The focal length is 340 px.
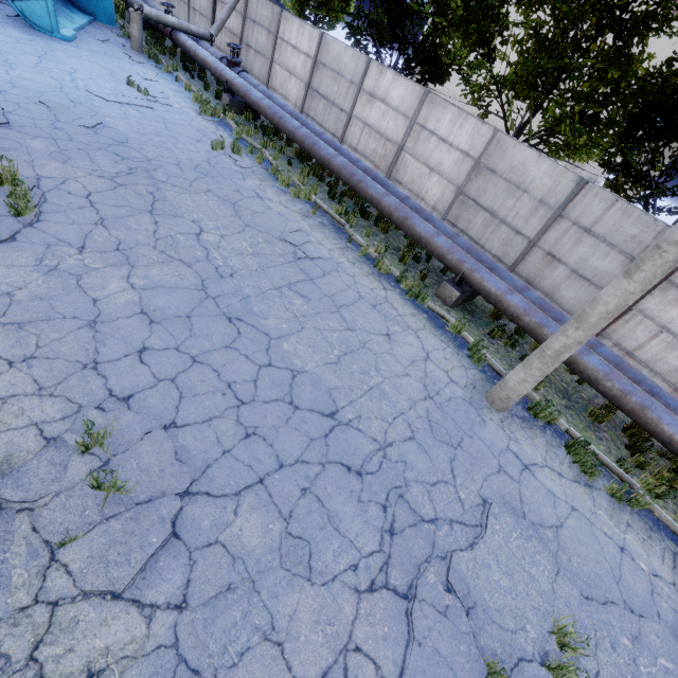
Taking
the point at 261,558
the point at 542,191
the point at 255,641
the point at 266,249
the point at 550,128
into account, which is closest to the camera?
the point at 255,641

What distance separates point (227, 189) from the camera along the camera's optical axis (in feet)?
29.8

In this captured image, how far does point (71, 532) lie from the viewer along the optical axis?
3.08m

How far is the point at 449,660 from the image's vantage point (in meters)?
3.47

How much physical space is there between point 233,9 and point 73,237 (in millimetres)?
17024

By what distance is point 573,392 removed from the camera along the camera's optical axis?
8391mm

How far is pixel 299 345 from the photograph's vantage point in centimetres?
591

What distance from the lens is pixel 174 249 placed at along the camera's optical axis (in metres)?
6.48

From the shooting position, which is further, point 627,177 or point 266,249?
point 627,177

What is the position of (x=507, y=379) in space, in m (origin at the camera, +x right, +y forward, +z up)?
(3.21, 6.43, -0.77)

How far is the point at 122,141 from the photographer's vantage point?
344 inches

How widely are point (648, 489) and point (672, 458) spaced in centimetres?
185

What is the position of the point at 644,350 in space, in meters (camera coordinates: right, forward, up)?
(7.90, 8.77, -0.29)

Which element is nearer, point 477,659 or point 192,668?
point 192,668

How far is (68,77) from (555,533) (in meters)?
16.7

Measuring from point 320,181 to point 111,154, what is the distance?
254 inches

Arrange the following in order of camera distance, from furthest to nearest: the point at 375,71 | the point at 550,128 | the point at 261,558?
the point at 375,71 → the point at 550,128 → the point at 261,558

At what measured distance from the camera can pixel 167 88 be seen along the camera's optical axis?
43.3 ft

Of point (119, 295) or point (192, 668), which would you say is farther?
point (119, 295)

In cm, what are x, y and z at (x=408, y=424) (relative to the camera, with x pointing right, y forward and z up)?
(114, 558, -140)

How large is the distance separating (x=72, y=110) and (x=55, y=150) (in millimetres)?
2669

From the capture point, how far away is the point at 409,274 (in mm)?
9586

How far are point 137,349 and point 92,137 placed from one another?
7070 mm
